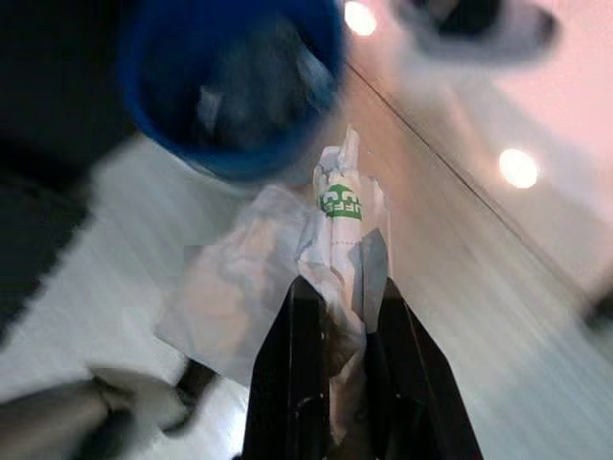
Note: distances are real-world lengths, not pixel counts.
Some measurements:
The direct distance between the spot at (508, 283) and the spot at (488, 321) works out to 0.072 m.
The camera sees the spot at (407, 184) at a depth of 0.681 m.
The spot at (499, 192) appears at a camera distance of 0.680 m.
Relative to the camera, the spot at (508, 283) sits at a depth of 0.624 m.
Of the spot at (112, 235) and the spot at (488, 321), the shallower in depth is the spot at (488, 321).
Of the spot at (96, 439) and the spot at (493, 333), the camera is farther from the spot at (493, 333).
